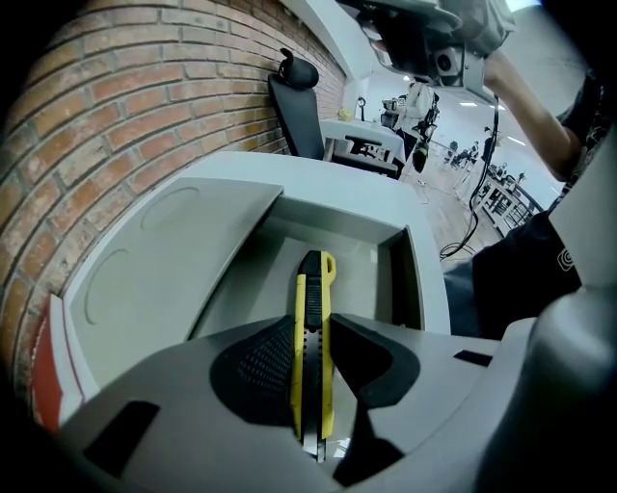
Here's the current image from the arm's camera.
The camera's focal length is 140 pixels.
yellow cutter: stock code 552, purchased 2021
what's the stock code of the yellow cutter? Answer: The yellow cutter's stock code is 552.
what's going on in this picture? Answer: A gripper's black-tipped fingers are around a yellow and black utility knife over an open pale container, with a brick wall on the left and a person on the right.
I need the actual distance from the utility knife at pixel (314,289) to the box at pixel (414,274), not the on-screen one. Measure in metres. Just the number. Answer: 0.083
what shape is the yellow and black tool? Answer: Long and narrow
How far into the scene is the utility knife at pixel (314,289), counting from the camera? Measure in metres. Just the number. Answer: 0.110
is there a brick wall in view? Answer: Yes, there's a brick wall on the left side.
From the camera, how far is the box at pixel (414,274)? Measure in metres. Just the number. Answer: 0.104
Work out how far pixel (213,145) is from the camera's viewpoint. Measure in metres. Just the number. Answer: 0.363
